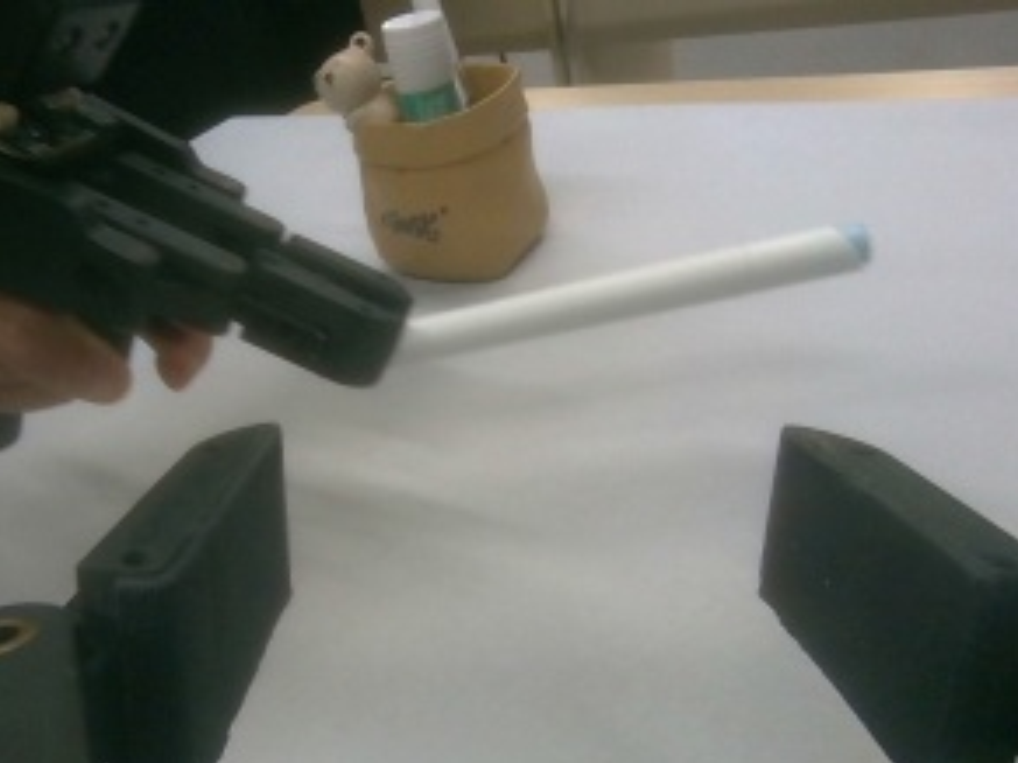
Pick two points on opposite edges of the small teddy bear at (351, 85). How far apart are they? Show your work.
Physical size ≈ 2.6 cm
Edge pixels: (319, 97), (378, 76)
Size in pixels = √((378 − 319)² + (97 − 76)²) = 63 px
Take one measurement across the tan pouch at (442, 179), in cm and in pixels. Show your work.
Physical size ≈ 7.6 cm
Edge pixels: (365, 196), (533, 161)
Size in pixels = √((533 − 365)² + (196 − 161)²) = 172 px
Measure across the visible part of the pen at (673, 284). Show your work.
Physical size ≈ 12.3 cm
Edge pixels: (400, 343), (868, 243)
Size in pixels = √((868 − 400)² + (343 − 243)²) = 479 px
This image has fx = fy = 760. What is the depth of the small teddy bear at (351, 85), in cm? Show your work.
Distance from the camera = focal length × physical size / size in pixels = 760 × 2.6 / 63 = 31.4 cm
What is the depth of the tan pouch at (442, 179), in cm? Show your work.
Distance from the camera = focal length × physical size / size in pixels = 760 × 7.6 / 172 = 33.6 cm
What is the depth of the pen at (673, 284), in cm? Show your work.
Distance from the camera = focal length × physical size / size in pixels = 760 × 12.3 / 479 = 19.5 cm
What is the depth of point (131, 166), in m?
0.213
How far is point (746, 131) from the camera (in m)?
0.409
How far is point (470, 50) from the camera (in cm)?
189.4
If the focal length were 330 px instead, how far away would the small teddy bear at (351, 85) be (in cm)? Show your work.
Distance from the camera = focal length × physical size / size in pixels = 330 × 2.6 / 63 = 13.6 cm
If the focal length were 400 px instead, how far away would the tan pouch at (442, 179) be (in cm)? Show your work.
Distance from the camera = focal length × physical size / size in pixels = 400 × 7.6 / 172 = 17.7 cm
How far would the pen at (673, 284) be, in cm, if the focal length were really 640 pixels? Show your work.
Distance from the camera = focal length × physical size / size in pixels = 640 × 12.3 / 479 = 16.4 cm
